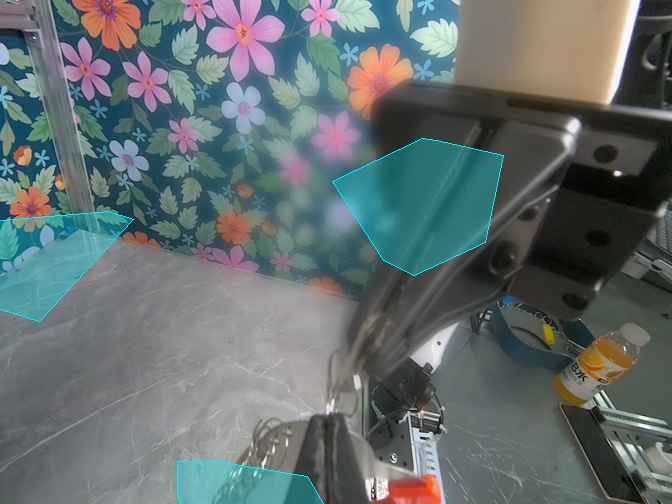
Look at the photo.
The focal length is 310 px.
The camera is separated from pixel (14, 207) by 586 millimetres.
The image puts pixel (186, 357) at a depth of 535 millimetres.
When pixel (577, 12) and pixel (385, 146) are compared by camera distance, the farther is pixel (385, 146).
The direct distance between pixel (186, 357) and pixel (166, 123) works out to 451 millimetres.
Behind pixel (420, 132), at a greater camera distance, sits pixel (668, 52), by 25 millimetres.
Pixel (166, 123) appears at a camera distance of 639 millimetres.
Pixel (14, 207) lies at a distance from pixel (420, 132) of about 821 millimetres.
